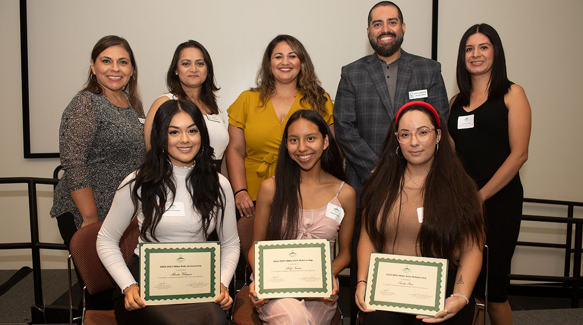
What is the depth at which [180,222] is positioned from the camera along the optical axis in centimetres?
215

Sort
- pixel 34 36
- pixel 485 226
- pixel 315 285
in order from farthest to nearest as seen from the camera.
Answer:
pixel 34 36 > pixel 485 226 > pixel 315 285

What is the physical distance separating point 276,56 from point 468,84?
139 centimetres

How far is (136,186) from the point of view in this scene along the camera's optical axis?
7.01 ft

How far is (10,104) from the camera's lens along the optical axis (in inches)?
171

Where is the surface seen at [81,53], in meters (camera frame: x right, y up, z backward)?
(-2.21, 1.15, -4.29)

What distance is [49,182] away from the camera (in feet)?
11.4

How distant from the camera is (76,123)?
2504mm

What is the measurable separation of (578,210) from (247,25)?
441cm

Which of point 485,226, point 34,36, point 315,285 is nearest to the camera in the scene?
point 315,285

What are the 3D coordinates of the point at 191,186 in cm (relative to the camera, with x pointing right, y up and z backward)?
(-56, -13, -226)

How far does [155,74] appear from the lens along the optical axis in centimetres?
437

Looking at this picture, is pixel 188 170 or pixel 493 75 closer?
pixel 188 170

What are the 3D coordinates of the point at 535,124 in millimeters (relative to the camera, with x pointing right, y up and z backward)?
(2826, 439, -4711)

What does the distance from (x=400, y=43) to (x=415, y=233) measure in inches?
56.2

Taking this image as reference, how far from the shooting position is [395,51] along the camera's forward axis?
289cm

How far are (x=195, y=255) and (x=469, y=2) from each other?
4.12 meters

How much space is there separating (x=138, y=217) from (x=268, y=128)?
114 cm

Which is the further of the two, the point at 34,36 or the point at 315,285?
the point at 34,36

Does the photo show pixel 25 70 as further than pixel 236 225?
Yes

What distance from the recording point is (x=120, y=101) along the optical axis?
285 cm

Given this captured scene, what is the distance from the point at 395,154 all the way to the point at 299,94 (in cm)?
103

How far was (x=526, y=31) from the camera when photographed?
15.0 feet
